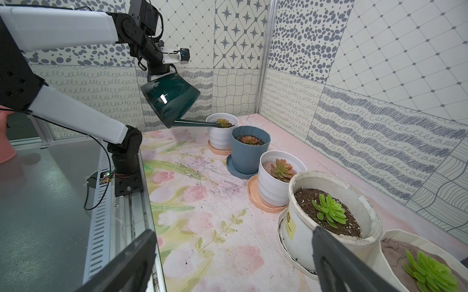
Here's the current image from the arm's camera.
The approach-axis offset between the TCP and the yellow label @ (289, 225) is 7.3 inches.
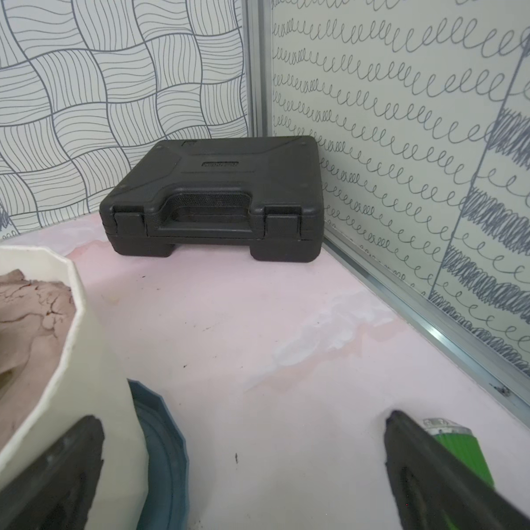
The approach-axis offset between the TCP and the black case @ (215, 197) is 9.6 inches.
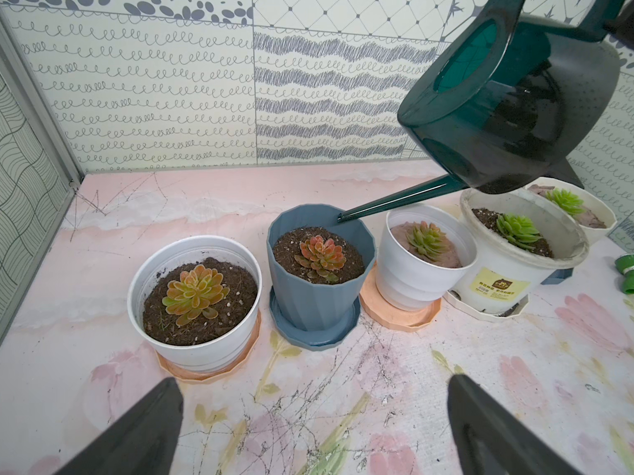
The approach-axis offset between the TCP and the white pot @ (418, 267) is 9.1 inches.
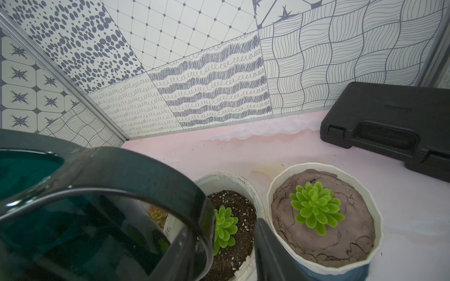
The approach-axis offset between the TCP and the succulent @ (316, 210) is 3.6 inches.
